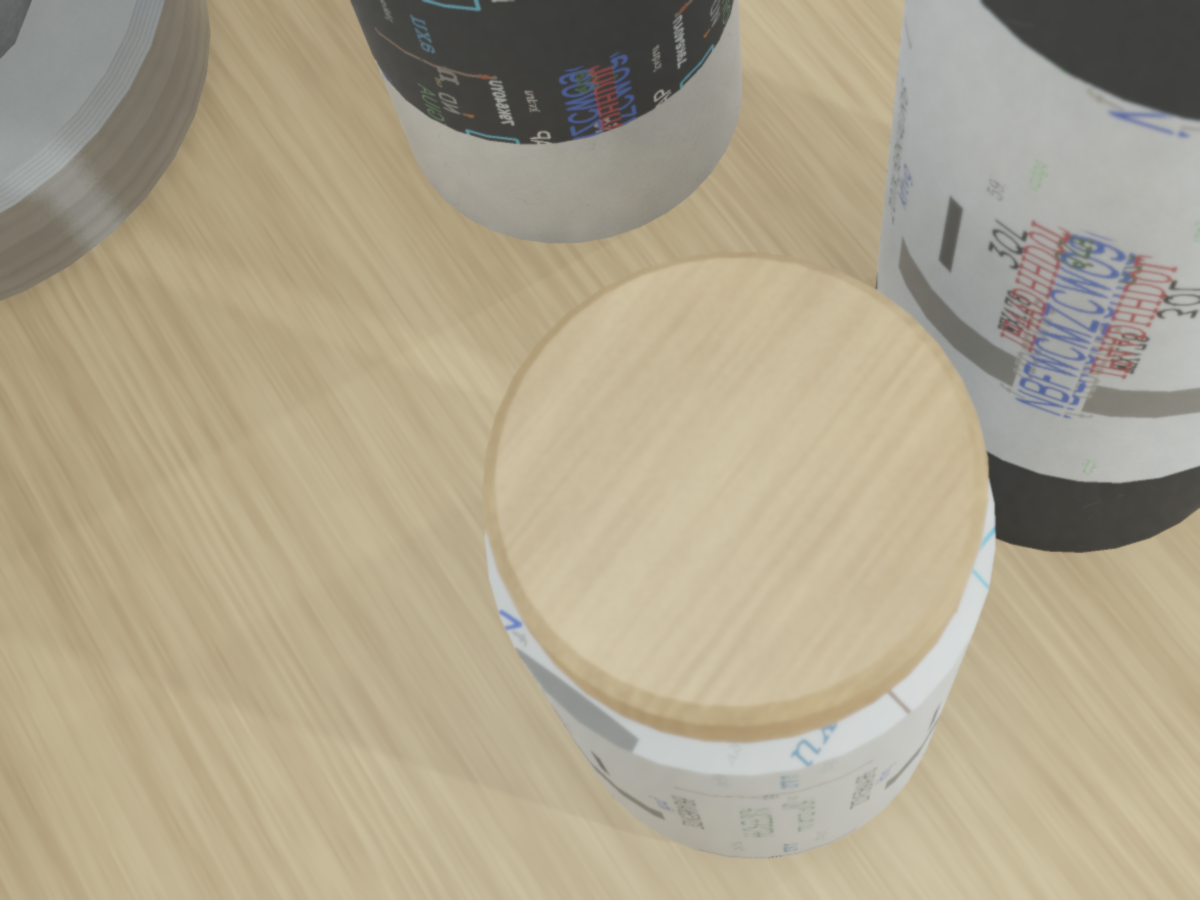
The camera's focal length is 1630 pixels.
The difference in camera distance, pixel (1061, 898) minus the jar seen at (741, 544), is 87 mm.
Checking pixel (234, 510) against pixel (1015, 158), the farther from the camera turns out to be pixel (234, 510).
Between pixel (660, 330) and pixel (433, 46), the lens is nearest to pixel (660, 330).
The depth of pixel (407, 102) is 320 mm.
The range from the camera to pixel (684, 283) is 217 mm.
The vector from pixel (1015, 158) to pixel (407, 102) has a length of 153 mm.
